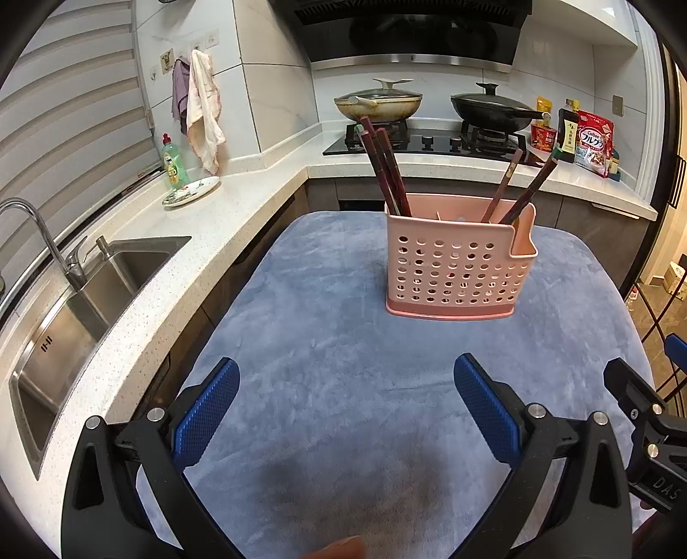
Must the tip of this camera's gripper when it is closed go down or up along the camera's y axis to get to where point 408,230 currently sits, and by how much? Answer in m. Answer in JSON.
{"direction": "up", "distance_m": 0.084}

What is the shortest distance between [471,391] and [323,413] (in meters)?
0.201

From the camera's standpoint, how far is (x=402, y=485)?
0.186 metres

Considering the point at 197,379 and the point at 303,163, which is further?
the point at 303,163

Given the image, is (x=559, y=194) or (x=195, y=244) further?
(x=559, y=194)

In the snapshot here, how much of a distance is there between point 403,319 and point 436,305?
46 millimetres

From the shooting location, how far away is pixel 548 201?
596mm

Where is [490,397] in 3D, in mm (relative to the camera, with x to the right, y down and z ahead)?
(52, 42, 77)

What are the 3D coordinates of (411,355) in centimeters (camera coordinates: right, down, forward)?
(7.9, 9.1, 29.6)

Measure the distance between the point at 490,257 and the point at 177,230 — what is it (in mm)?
605

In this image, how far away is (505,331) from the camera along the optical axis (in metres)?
0.300

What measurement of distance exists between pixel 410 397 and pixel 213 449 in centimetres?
22.6

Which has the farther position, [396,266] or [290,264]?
[290,264]

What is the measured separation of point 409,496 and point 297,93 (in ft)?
4.004

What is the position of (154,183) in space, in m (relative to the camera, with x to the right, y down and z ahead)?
(-0.715, -0.358, 0.761)

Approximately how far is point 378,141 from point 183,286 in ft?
1.099

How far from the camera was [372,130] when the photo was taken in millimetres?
207

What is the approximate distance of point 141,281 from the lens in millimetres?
572

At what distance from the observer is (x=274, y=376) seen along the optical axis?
29.1cm

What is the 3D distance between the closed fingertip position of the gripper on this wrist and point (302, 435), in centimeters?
16.8

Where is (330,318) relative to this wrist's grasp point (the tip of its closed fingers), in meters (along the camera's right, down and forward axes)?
(-0.018, 0.019, 0.221)

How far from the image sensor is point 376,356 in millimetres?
301

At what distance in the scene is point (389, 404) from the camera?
0.253 metres

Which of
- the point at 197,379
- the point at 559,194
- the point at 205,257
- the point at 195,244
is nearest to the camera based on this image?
the point at 197,379

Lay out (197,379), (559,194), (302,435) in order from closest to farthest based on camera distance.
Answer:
(302,435)
(197,379)
(559,194)

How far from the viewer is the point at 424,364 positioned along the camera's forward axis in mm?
285

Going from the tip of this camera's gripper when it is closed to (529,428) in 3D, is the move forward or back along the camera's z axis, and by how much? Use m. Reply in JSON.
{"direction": "back", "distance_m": 0.073}
